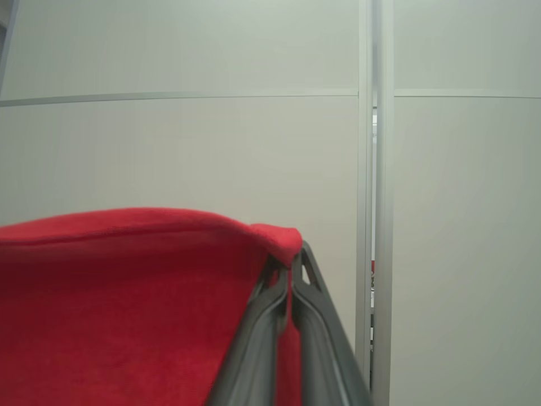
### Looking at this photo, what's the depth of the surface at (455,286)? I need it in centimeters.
42.9cm

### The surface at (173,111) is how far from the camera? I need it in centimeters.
53.9cm

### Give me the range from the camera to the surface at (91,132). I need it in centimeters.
56.1cm

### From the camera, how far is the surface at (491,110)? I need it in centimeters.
46.2cm

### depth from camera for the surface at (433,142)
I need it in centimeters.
46.7cm

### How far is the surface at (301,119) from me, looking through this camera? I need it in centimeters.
50.6cm

